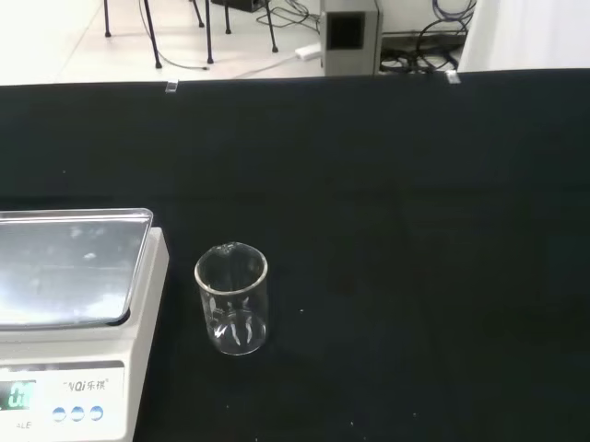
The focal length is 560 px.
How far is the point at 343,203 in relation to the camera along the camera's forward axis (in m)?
0.746

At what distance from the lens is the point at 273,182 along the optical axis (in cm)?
78.0

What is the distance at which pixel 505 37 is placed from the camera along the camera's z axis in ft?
5.296

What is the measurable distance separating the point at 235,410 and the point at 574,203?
0.508m

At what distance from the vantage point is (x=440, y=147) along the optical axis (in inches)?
33.00

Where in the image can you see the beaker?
(230,297)

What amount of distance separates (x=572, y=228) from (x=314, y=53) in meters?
1.981

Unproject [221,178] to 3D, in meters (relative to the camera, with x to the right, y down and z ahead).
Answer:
(-0.106, -0.062, 0.788)

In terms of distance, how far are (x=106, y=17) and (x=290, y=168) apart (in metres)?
2.437

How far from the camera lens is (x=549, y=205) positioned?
73.6 centimetres

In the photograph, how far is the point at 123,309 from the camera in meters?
0.522

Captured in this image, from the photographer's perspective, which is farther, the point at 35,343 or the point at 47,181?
the point at 47,181

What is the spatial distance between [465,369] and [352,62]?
5.870 ft

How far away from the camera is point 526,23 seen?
1502 mm

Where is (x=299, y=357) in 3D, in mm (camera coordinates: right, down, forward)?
(1, 136, 564)

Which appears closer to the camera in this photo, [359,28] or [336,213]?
[336,213]

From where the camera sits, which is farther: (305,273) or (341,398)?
(305,273)

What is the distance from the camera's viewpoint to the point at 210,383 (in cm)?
54.3
